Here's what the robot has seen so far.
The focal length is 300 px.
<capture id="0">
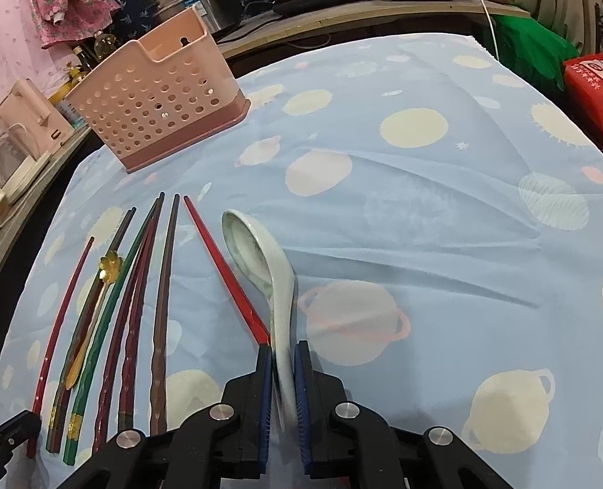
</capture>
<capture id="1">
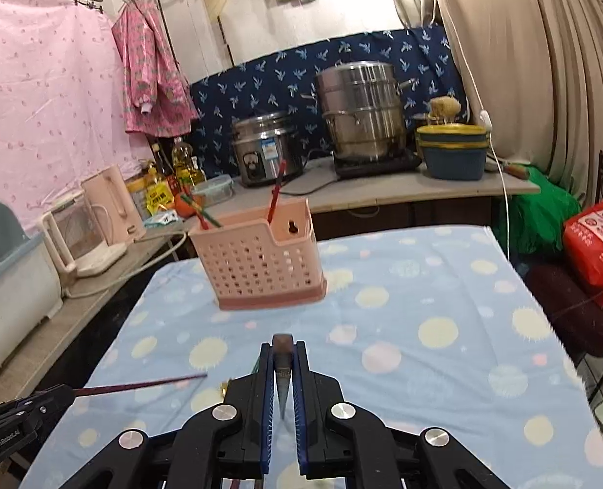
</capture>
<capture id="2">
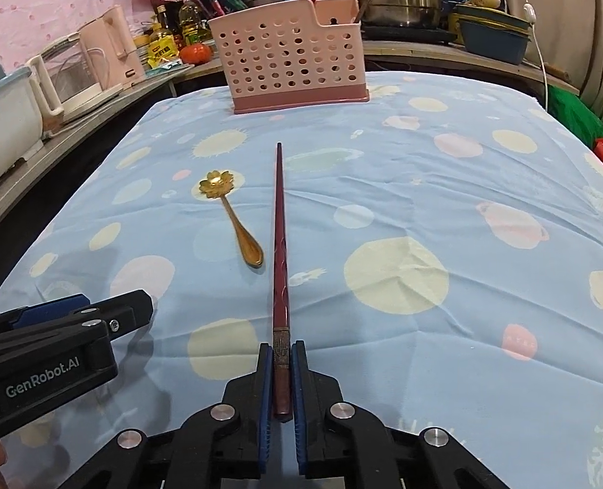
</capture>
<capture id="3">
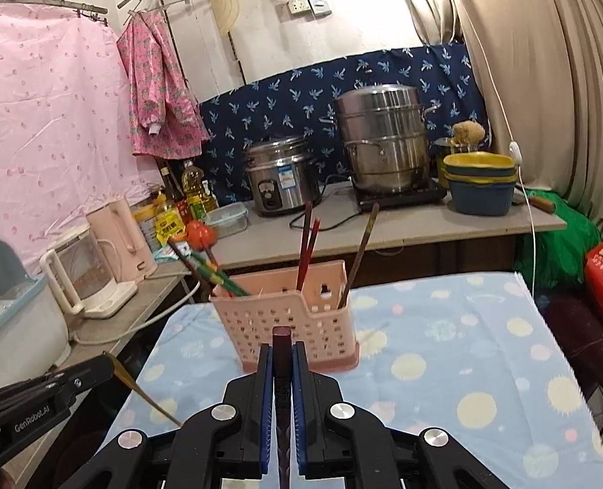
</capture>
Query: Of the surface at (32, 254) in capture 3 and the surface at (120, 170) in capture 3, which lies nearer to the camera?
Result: The surface at (32, 254) in capture 3.
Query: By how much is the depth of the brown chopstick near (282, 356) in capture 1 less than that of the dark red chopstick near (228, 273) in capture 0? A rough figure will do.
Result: 0.06 m.
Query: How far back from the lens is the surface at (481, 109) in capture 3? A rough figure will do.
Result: 0.92 m.
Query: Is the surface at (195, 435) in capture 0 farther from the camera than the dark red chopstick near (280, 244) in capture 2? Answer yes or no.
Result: No.
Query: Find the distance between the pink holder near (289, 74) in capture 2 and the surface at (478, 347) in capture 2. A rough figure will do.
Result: 0.36 m.
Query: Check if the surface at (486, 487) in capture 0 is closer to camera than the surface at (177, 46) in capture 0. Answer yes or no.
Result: Yes.
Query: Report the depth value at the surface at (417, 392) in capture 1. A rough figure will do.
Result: 0.27 m.
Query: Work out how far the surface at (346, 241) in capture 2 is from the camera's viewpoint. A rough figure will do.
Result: 0.17 m.
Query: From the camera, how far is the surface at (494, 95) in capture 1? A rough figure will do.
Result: 0.88 m.
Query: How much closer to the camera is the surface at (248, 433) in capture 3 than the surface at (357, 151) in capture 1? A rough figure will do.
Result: 0.86 m.
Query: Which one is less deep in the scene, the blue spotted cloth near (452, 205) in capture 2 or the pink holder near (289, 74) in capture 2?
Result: The blue spotted cloth.
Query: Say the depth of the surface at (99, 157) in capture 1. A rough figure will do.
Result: 0.98 m.
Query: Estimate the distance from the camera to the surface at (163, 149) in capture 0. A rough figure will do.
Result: 0.32 m.
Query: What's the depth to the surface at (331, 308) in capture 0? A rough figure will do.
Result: 0.14 m.
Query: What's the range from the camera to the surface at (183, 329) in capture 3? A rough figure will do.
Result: 0.60 m.
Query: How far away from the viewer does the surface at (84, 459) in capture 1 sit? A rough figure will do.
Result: 0.24 m.
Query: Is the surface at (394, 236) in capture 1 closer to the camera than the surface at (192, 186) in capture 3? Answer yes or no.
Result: Yes.
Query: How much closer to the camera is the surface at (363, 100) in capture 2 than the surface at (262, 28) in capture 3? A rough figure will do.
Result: 0.75 m.
